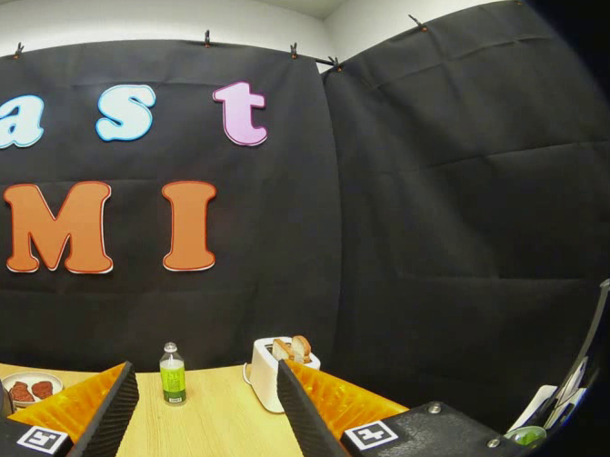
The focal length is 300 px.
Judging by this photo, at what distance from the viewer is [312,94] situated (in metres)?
1.132

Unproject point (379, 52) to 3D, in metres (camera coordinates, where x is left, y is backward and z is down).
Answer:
(-0.380, -0.951, -0.780)

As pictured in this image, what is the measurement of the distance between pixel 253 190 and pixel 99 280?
1.982 ft

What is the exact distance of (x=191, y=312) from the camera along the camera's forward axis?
0.838 meters

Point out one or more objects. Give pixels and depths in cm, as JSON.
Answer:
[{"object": "green bottle", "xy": [172, 375], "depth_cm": 56.0}, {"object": "white toaster", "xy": [267, 370], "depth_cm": 60.3}]

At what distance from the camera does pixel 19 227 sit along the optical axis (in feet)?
1.810

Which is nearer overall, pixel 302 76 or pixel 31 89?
pixel 31 89

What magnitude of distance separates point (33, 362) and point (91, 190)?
74.0 centimetres

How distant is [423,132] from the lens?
2.860ft

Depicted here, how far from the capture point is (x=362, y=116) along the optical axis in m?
1.063

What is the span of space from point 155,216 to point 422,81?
105.0 centimetres

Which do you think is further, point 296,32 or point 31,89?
point 296,32

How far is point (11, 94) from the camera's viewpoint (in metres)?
0.496

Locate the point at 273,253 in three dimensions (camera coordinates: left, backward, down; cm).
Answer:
(10.7, -97.9, 9.8)

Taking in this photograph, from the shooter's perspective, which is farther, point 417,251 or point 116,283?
point 417,251

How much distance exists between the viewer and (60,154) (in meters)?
0.631

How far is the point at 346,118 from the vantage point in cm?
112.0

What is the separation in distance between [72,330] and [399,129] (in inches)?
52.98
